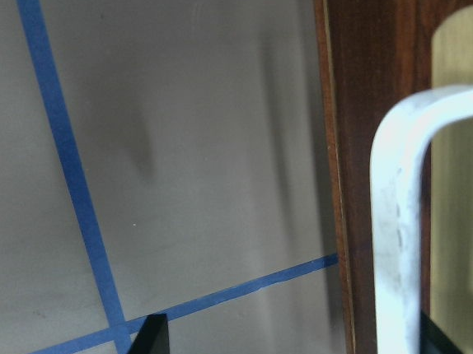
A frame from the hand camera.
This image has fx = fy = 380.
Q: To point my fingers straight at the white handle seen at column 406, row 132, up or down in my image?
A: Up.
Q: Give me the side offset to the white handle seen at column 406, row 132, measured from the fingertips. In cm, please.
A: 3.5 centimeters to the right.
